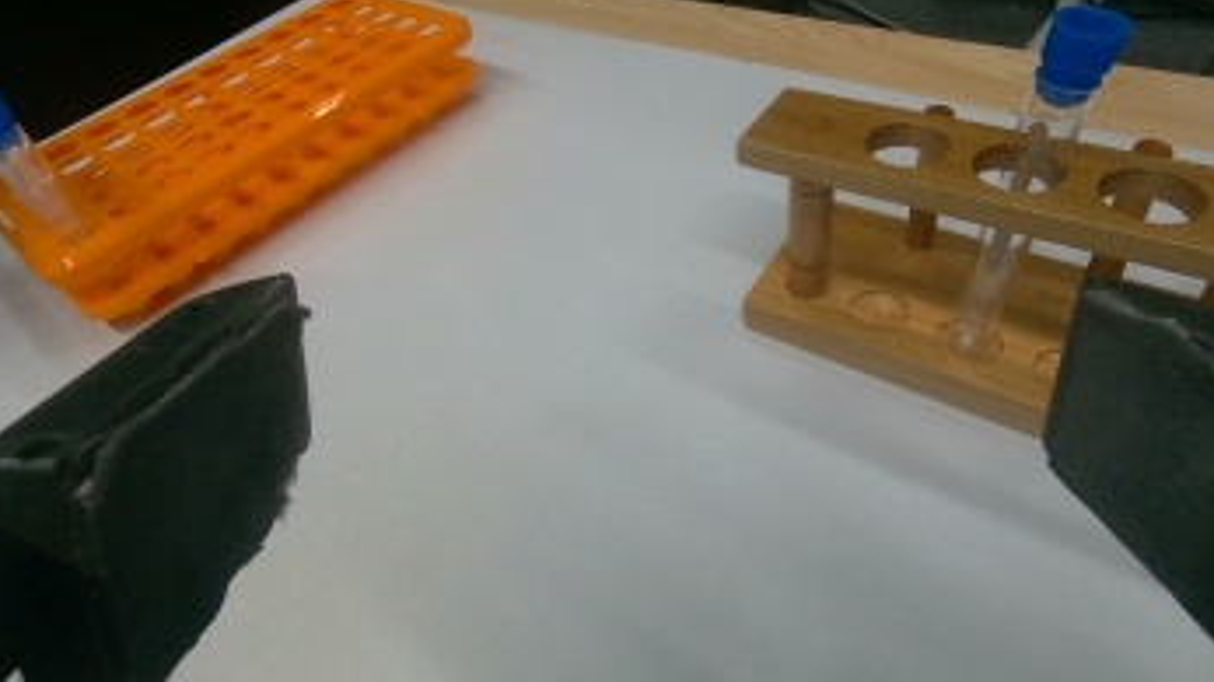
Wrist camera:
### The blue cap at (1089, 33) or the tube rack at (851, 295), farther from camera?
the tube rack

